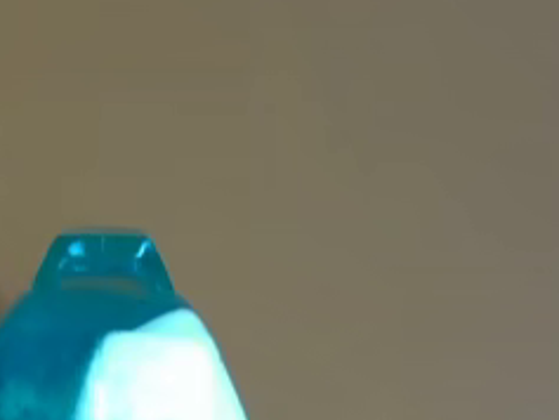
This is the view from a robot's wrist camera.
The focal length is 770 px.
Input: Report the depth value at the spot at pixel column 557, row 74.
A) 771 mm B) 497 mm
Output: B
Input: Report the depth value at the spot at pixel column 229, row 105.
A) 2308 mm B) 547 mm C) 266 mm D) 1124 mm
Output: B
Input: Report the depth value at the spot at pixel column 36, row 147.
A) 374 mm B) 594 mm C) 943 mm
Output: B
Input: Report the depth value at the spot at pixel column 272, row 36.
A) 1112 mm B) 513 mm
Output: B
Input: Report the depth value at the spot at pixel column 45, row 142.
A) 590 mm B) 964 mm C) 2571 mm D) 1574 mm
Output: A
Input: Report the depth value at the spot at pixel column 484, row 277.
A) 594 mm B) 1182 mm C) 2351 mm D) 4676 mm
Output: A
